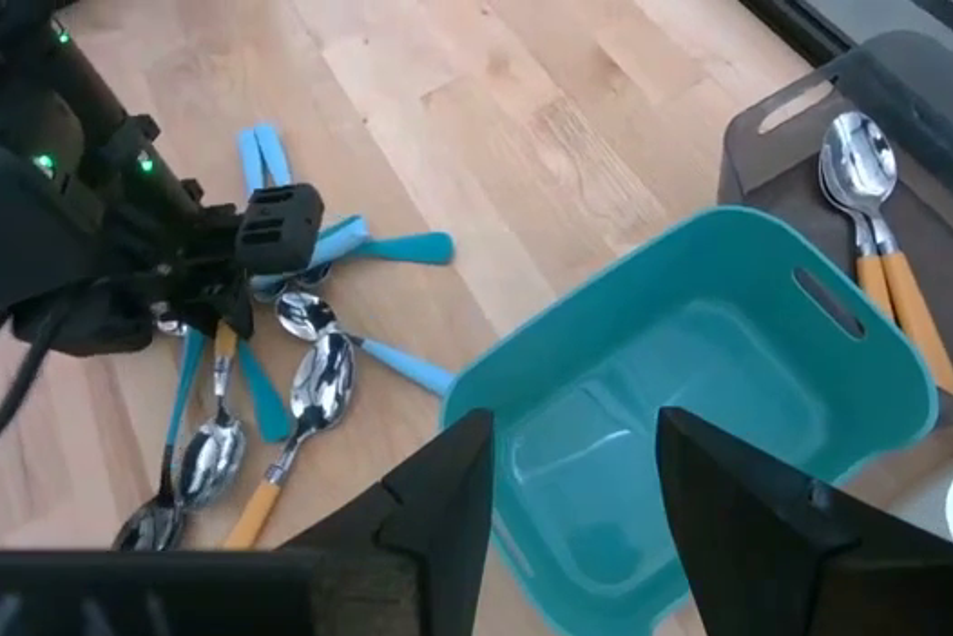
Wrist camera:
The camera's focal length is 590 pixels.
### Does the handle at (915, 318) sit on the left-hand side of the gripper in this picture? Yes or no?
No

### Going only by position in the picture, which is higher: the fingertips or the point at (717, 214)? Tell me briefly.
In the picture, the point at (717, 214) appears higher than the fingertips.

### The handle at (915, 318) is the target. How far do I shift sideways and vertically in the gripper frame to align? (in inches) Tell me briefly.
You'd move 8.4 in right and 2.1 in down.

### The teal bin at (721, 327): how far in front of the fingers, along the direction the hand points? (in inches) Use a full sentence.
Along where the gripper points, the separation between its tips and the teal bin at (721, 327) is 9.5 in.

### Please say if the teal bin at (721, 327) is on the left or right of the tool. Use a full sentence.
To reach the teal bin at (721, 327), the hand has to go right.

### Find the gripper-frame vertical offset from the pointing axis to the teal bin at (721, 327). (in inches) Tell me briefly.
The gripper should go 2.7 in down.

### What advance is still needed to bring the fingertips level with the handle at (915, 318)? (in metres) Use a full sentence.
Moving straight along its axis, the tool tip reaches the level of the handle at (915, 318) after 0.216 m.

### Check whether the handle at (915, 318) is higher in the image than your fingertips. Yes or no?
Yes.

